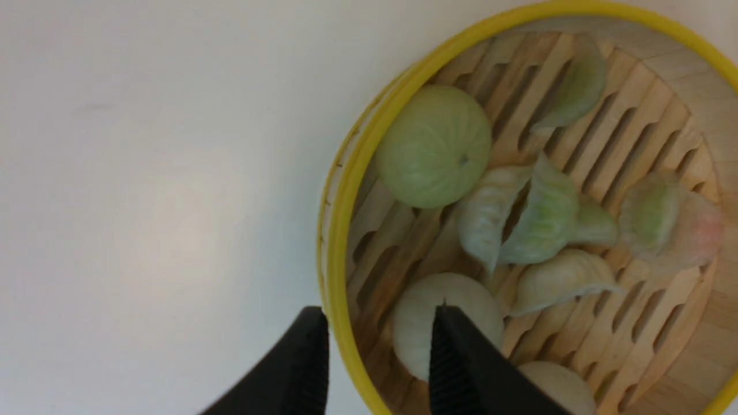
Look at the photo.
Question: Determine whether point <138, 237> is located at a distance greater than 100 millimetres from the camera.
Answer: yes

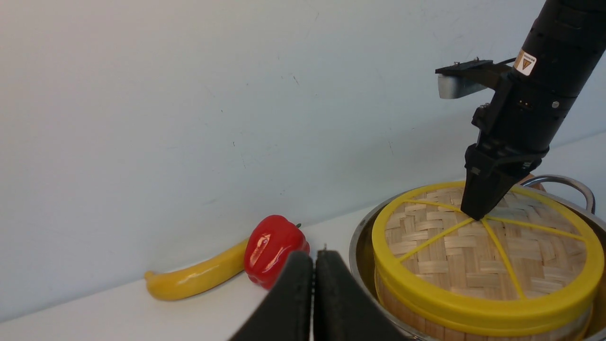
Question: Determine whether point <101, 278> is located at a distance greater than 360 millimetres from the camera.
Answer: yes

